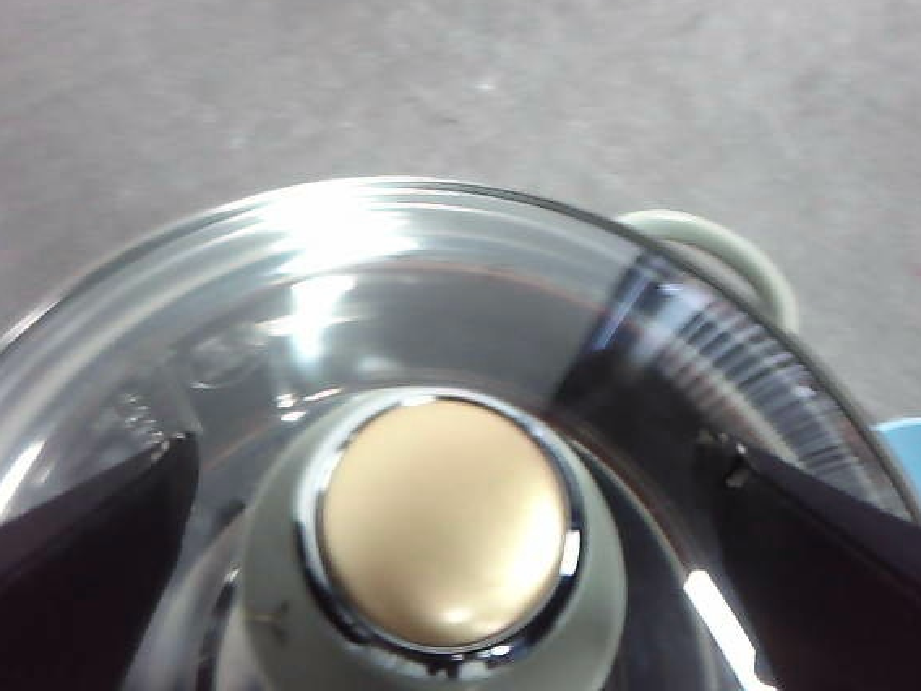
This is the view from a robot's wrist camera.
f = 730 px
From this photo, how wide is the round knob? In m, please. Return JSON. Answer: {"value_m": 0.040}
